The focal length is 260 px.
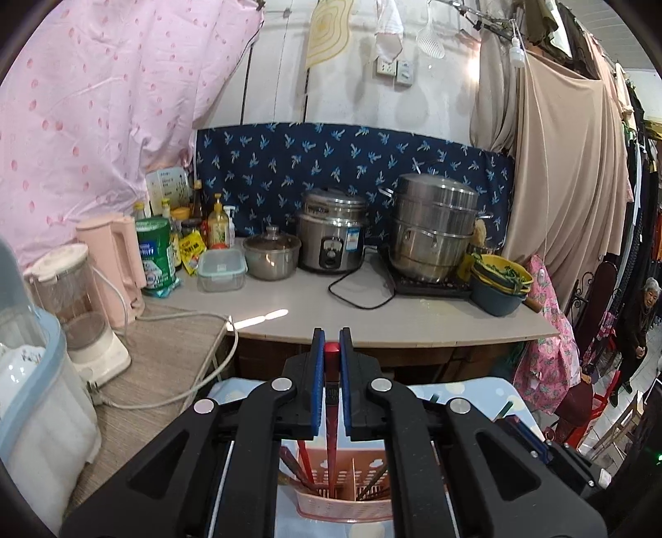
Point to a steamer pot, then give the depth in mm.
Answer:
(432, 232), 691 mm

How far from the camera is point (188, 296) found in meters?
0.634

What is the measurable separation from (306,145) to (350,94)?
0.332m

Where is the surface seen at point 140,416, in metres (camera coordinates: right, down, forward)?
(-0.298, 0.232, 0.261)

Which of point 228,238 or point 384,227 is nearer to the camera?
point 228,238

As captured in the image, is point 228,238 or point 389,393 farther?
point 228,238

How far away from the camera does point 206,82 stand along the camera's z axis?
0.719 m

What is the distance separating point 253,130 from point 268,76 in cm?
30.2

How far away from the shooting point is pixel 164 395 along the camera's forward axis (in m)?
0.313

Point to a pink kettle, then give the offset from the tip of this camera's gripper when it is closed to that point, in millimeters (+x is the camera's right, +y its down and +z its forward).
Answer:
(114, 265), offset (-453, -40, 256)

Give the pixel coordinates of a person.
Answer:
(637, 327)

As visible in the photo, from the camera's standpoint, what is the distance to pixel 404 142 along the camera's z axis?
0.917m

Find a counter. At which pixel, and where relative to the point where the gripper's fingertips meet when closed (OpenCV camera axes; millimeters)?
(414, 319), offset (227, 105, 533)

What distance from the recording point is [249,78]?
2.864 feet

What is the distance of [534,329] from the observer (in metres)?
0.633

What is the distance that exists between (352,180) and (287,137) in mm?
320

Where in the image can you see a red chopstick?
(332, 373)

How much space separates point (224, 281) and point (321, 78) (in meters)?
0.940

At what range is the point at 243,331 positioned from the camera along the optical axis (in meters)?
0.547

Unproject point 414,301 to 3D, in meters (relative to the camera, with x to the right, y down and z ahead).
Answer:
(0.257, 0.102, 0.755)

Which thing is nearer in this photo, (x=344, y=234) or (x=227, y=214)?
(x=344, y=234)

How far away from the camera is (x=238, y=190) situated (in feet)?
3.351

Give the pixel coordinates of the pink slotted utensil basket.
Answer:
[344, 507]
